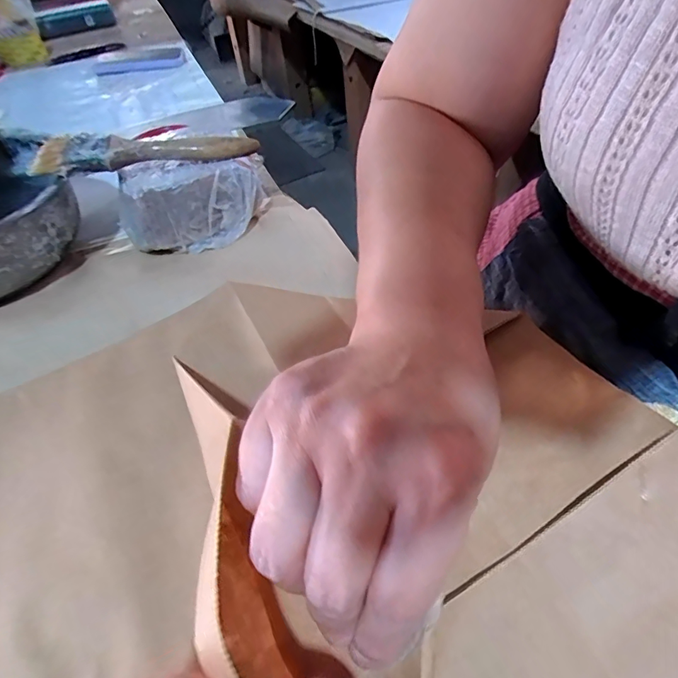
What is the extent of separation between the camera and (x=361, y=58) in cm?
132.9

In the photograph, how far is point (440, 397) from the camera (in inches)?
5.49

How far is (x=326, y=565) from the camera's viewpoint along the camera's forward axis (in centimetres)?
12.4

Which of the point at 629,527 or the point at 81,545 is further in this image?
the point at 81,545

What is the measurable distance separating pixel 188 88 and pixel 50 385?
62.8 centimetres

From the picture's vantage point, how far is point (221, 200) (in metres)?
0.398

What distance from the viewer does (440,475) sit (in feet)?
0.383

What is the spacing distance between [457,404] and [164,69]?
37.15 inches

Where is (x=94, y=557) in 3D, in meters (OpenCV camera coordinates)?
(-0.114, 0.102, 0.212)

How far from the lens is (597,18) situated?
173mm

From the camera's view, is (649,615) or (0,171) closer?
(649,615)

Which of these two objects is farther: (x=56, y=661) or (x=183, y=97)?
(x=183, y=97)

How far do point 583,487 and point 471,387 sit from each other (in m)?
0.086

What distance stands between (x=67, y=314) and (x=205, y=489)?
8.56 inches

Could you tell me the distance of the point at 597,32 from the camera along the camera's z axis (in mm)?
174

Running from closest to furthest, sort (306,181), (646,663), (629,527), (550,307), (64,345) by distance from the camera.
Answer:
(646,663), (629,527), (550,307), (64,345), (306,181)

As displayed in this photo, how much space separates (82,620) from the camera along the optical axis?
0.640 feet

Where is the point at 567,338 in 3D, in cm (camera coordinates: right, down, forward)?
(13.2, -0.1, 26.3)

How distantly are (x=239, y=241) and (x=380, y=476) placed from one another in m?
0.333

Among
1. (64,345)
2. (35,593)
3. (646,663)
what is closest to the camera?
(646,663)

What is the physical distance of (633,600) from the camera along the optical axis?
0.160 m

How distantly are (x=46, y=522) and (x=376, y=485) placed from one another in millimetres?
197

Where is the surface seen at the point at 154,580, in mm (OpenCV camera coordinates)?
(-83, 108, 203)
